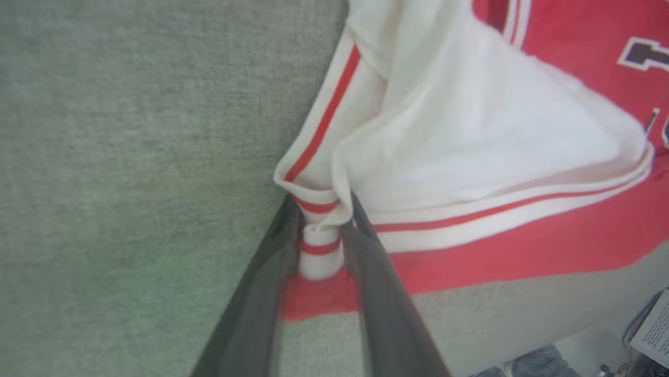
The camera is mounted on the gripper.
### How far back from the lens is the spot at pixel (335, 140)?
approximately 8.9 cm

### What's the depth of the spot at pixel (242, 231) in this frame?
approximately 9.1 cm

### Find the distance between the spot at pixel (242, 231) and the spot at pixel (560, 58).
approximately 14.6 cm

